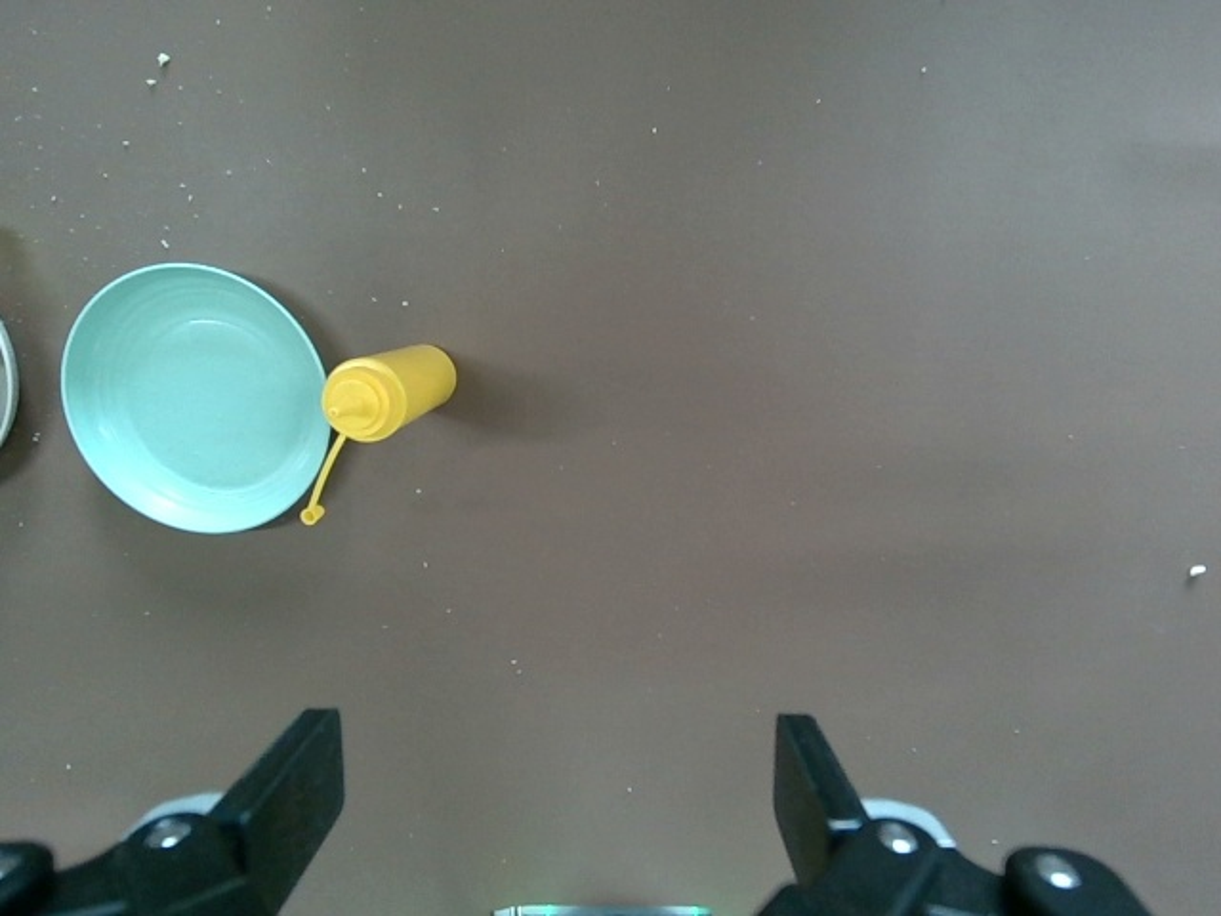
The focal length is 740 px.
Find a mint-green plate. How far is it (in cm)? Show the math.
Position in the image: (193, 380)
Edges: (195, 266), (195, 531)
Apparent span = 531 - 266 = 265 px
True span ~ 19.6 cm
Depth = focal length * true span / apparent span = 740 * 19.6 / 265 = 54.7 cm
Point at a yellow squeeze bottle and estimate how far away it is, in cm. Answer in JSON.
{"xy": [378, 392], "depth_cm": 40.5}
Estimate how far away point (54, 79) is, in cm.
50.8
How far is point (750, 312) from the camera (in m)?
0.533
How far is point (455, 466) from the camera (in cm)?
56.3
